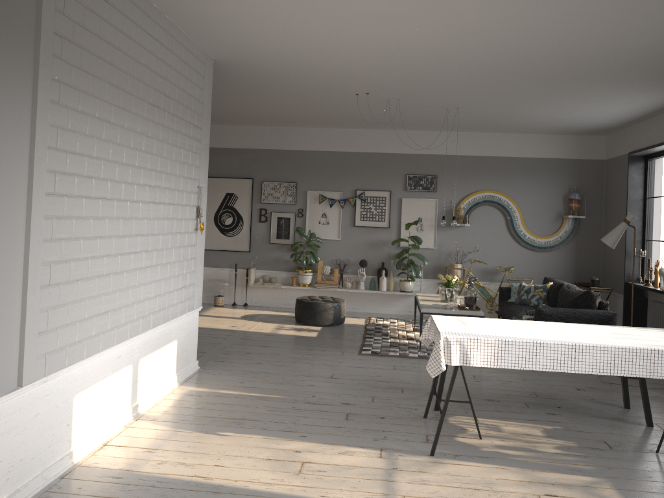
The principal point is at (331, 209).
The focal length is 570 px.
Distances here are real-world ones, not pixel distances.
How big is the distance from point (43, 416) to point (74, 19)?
84.9 inches

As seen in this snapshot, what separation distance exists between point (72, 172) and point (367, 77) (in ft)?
11.7

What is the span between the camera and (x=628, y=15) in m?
3.99

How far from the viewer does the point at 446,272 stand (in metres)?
9.03

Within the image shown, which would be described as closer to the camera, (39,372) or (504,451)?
(39,372)

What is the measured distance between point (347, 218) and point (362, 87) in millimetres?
3339

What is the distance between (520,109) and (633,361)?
14.5 ft

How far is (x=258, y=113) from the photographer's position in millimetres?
8447

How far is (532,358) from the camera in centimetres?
359

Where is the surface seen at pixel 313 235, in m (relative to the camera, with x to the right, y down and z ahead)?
(-0.30, 0.41, 9.25)

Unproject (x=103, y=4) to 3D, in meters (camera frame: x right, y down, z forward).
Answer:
(-1.37, -1.23, 3.45)

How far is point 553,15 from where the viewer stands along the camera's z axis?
4.06 m

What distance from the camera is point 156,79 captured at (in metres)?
4.26

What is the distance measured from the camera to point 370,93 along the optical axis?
22.3 ft

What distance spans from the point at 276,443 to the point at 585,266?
6889 millimetres

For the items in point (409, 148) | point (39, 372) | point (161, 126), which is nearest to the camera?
point (39, 372)

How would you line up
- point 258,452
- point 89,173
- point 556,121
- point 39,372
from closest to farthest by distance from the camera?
point 39,372
point 89,173
point 258,452
point 556,121

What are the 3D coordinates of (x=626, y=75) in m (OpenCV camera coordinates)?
(2.84, -1.29, 5.52)

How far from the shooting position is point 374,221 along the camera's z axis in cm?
939

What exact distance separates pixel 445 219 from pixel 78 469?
6.99 m

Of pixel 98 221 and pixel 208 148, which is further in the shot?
pixel 208 148

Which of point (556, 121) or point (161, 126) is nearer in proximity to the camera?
point (161, 126)

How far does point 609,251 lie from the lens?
8742 millimetres
